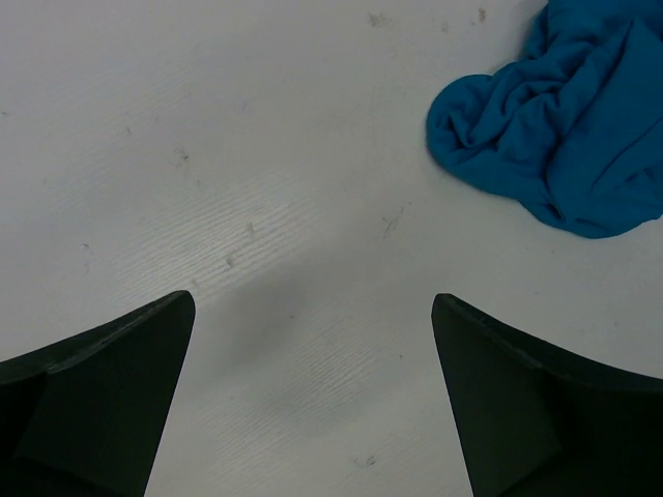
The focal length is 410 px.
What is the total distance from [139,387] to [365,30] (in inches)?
12.59

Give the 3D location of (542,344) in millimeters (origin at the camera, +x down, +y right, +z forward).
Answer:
(21, 51, 96)

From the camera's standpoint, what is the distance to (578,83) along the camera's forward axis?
30.0 centimetres

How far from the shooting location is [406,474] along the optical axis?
0.320 meters

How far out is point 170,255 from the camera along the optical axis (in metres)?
0.298

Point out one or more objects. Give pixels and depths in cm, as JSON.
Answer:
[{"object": "teal-blue t-shirt", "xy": [565, 124], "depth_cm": 30.6}]

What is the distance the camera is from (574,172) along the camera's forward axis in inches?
12.26

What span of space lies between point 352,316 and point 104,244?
192 mm

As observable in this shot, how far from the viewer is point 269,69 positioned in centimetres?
31.4

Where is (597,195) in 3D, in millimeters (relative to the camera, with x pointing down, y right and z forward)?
(-48, 218, 323)

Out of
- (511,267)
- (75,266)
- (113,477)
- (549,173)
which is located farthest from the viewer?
(511,267)

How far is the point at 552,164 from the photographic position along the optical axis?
1.035ft

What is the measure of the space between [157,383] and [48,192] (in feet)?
0.779

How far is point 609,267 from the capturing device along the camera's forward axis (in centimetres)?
35.6

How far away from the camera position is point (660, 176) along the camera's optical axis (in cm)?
32.7

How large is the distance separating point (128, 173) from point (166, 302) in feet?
0.671

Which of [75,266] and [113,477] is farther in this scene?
[75,266]

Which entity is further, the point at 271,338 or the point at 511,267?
the point at 511,267
